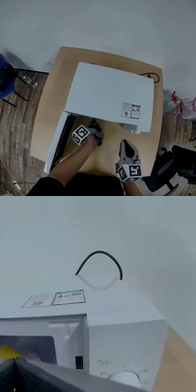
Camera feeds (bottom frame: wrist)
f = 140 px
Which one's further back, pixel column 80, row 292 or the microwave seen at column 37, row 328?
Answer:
pixel column 80, row 292
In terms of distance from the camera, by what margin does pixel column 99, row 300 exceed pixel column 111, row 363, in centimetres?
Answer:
4.5
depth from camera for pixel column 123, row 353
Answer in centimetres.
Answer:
14.9
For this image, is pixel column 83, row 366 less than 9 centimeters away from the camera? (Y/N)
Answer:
N
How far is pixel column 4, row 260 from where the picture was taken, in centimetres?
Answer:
59.6
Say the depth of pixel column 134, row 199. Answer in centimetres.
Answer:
63.5
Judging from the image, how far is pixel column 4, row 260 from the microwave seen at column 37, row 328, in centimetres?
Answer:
61.2
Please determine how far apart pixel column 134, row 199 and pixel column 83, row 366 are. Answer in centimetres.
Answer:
70.2
